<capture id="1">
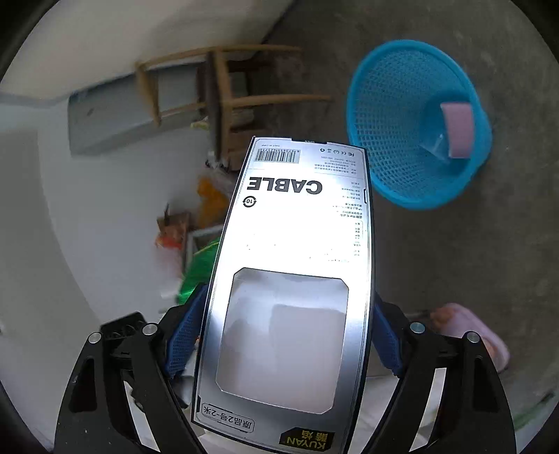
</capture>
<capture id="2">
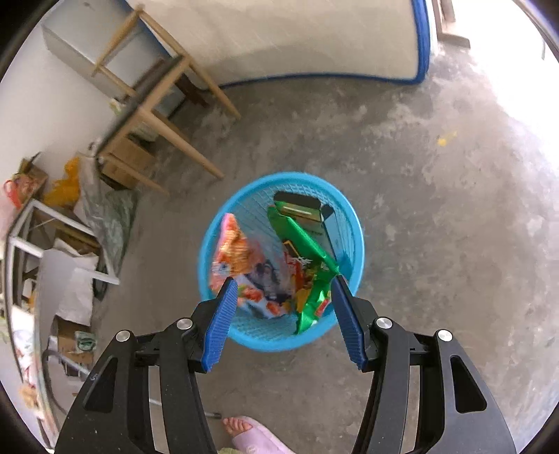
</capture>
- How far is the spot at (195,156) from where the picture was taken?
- ~69.1 centimetres
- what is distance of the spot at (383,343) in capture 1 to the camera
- ~8.0 centimetres
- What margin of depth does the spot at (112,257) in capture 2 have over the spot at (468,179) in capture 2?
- ~50.6 centimetres
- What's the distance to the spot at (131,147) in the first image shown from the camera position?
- ~170.7 centimetres
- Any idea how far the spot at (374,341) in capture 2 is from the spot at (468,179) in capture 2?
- ~57.5 centimetres
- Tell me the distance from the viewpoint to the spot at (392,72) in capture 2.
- ~54.3 centimetres
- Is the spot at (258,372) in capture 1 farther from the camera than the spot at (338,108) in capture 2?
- No
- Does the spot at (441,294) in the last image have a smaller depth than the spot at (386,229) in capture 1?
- Yes
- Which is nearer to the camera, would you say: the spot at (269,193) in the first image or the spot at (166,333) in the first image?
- The spot at (166,333) in the first image
